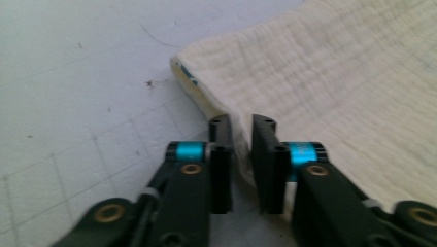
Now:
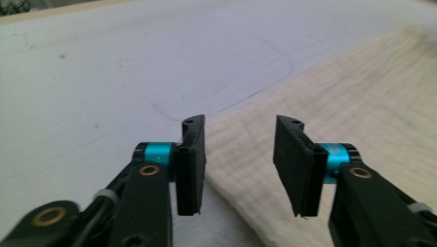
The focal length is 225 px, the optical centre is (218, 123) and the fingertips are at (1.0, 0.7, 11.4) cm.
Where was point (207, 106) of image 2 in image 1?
[202, 32]
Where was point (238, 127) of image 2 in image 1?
[233, 49]
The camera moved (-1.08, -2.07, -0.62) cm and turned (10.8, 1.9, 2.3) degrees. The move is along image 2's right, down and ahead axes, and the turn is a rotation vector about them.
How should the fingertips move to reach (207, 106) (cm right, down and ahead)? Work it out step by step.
Same point in image 1: (202, 32)
Lens distortion: small
Corrected for the turn = (202, 32) rotated by (-10.8, -1.9, -2.3) degrees = (193, 79)
Disparity in y = 79 - 106 = -27 px
Pixels from centre = 79 - 123 = -44 px
Depth = (focal length * move down - pixels from centre * move ahead) / disparity = (225 * (-2.07) - (-44) * (-0.62)) / (-27) = (-465.75 - 27.28) / (-27) = -493.03 / (-27) = 18.3 cm
Right of the camera = (x - centre x) * depth / focal length = (207 - 218) * 18.3 / 225 = -0.9 cm
Down from the camera = (y - centre y) * depth / focal length = (106 - 123) * 18.3 / 225 = -1.4 cm
From the fingertips = (right, down, depth) - fingertips = (-0.9, -1.4, 18.3) - (1.0, 0.7, 11.4) = (-1.9, -2.1, 6.9) cm
Is that point where the fingertips would close? no
